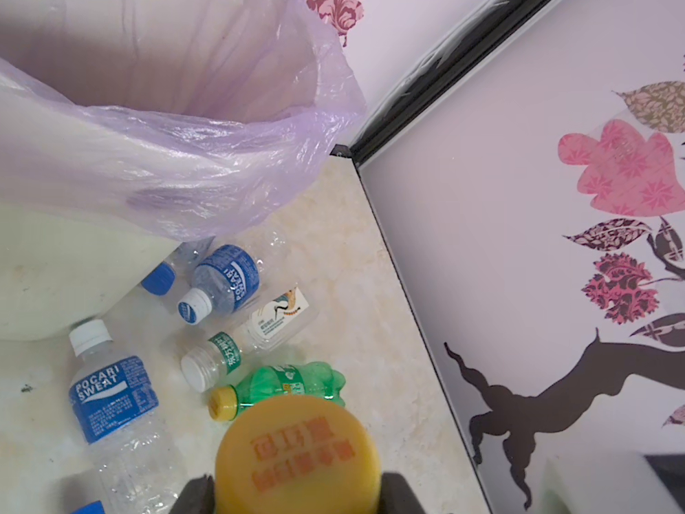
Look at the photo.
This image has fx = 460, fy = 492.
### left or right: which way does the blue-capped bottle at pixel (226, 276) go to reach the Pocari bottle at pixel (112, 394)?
Left.

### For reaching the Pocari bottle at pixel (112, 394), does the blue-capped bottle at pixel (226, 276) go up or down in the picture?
Down.

